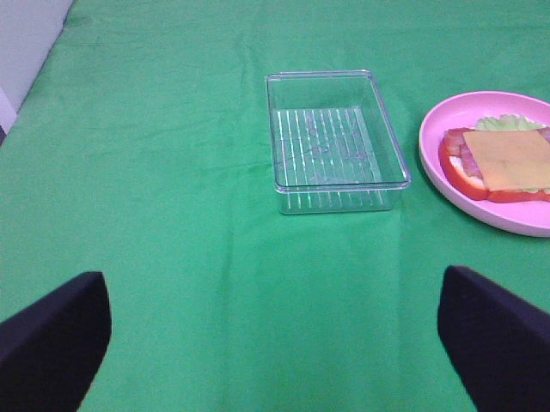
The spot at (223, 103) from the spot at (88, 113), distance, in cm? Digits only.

17

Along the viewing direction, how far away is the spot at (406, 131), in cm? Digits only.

53

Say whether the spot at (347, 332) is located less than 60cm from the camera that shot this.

Yes

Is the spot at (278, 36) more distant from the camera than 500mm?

Yes

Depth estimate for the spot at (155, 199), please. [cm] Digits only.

45

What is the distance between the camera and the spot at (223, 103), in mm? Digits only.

563

